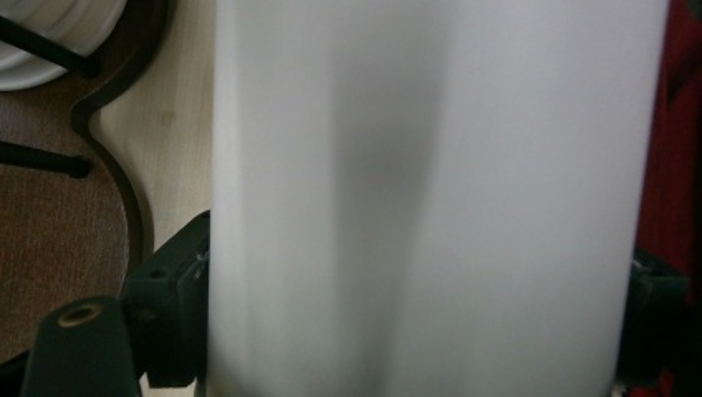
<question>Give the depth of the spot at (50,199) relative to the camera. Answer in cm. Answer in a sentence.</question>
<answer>Measured from the camera, the spot at (50,199) is 13.3cm away.</answer>
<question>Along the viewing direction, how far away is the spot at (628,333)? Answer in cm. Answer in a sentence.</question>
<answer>The spot at (628,333) lies at roughly 6.3cm from the camera.</answer>
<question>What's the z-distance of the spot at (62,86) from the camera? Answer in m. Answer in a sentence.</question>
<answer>The estimated depth of the spot at (62,86) from the camera is 0.135m.</answer>
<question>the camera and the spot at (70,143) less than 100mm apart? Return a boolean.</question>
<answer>false</answer>
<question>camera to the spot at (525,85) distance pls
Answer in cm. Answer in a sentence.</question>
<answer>The spot at (525,85) appears at a camera distance of 4.8cm.</answer>
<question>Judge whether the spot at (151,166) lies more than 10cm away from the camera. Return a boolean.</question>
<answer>true</answer>
